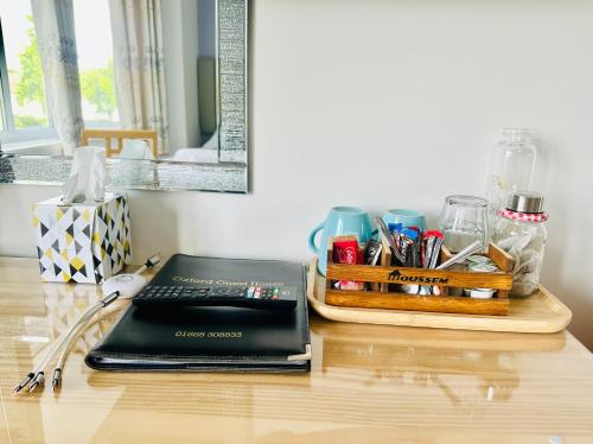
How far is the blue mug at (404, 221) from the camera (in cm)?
80.6
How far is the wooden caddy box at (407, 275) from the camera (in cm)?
68.5
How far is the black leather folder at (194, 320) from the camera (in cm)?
58.7
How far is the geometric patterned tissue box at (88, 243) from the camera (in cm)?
78.8
